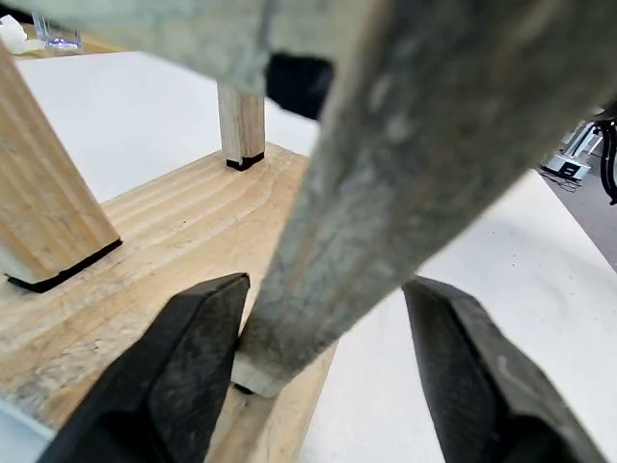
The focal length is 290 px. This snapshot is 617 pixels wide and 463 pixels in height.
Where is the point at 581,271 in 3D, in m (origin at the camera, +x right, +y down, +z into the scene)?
(0.259, 0.018, 0.284)

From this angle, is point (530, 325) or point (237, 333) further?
point (530, 325)

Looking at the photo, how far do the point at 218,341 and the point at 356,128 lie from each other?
6.0cm

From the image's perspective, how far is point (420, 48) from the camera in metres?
0.038

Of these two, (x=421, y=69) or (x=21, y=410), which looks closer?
(x=421, y=69)

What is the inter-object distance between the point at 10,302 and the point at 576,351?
0.305m

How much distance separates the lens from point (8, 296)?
10.6cm

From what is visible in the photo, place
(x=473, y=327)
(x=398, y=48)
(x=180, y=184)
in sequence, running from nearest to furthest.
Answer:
(x=398, y=48) < (x=473, y=327) < (x=180, y=184)

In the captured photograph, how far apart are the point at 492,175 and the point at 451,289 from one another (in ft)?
0.119

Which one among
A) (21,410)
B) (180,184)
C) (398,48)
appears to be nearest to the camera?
(398,48)

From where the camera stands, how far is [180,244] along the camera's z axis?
0.484ft

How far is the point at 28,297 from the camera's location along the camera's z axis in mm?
108

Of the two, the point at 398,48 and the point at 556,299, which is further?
the point at 556,299

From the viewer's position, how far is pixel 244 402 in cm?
10.1

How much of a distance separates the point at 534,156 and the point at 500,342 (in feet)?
0.118

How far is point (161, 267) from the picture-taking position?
133mm

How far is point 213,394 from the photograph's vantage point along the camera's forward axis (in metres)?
0.073

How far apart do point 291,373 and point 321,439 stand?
0.126 feet

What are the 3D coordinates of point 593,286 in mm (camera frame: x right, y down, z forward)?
(255, 31, 268)

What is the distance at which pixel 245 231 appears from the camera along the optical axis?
162mm

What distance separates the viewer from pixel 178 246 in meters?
0.147

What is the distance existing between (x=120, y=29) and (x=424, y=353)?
0.090 m

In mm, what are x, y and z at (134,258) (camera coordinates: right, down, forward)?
(-83, 2, 133)
